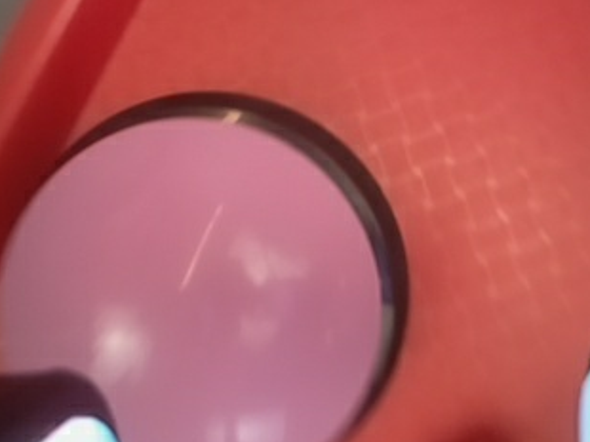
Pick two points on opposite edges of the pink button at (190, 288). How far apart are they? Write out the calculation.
True size: about 7.1 cm
Endpoints: (48, 177), (359, 420)
Apparent size = sqrt((359 - 48)^2 + (420 - 177)^2) = 395 px
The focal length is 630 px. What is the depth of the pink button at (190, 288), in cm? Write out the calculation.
Depth = focal length * true size / apparent size = 630 * 7.1 / 395 = 11.3 cm
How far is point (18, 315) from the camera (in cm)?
11.0
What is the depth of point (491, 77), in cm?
14.9
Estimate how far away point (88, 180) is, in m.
0.11
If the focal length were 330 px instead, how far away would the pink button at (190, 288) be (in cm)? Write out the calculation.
Depth = focal length * true size / apparent size = 330 * 7.1 / 395 = 5.9 cm
